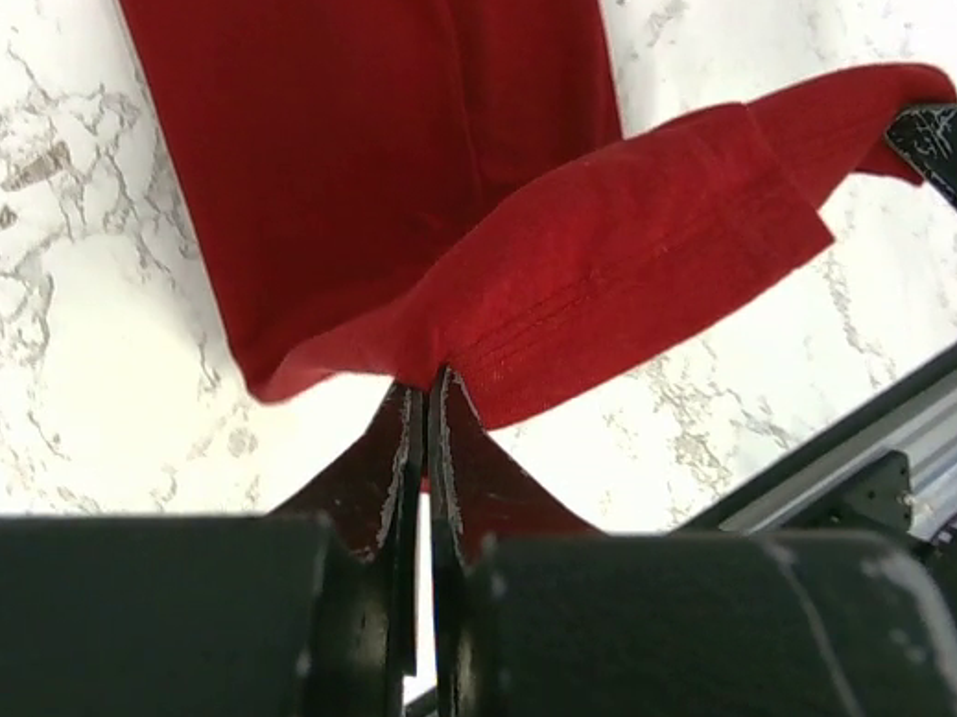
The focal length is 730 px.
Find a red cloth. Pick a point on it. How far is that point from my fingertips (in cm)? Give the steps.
Where the fingertips would meet: pixel (426, 388), depth: about 14.9 cm
Red cloth: pixel (369, 35), depth: about 30.2 cm
Ahead = object depth - fingertip depth = 30.2 - 14.9 = 15.3 cm
Right of the fingertips: about -2.6 cm
Down from the fingertips: about -12.9 cm
Straight-line distance = sqrt(ahead^2 + right^2 + down^2) = sqrt(15.3^2 + (-2.6)^2 + (-12.9)^2) = 20.2 cm
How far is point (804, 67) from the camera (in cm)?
44.7
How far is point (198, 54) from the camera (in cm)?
27.2
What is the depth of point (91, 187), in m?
0.270
